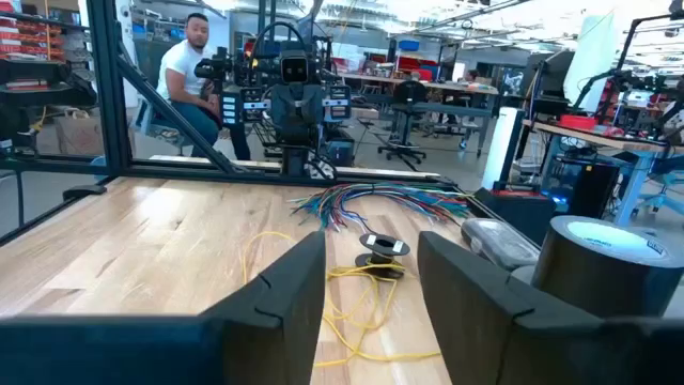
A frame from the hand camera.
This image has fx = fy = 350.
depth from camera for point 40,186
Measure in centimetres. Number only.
64.2
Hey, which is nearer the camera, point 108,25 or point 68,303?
point 68,303
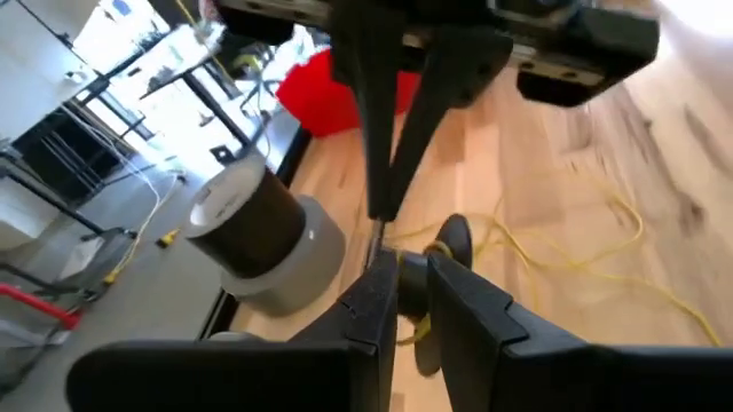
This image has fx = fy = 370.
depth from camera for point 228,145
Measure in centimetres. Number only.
326.0
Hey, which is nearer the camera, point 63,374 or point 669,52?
point 669,52
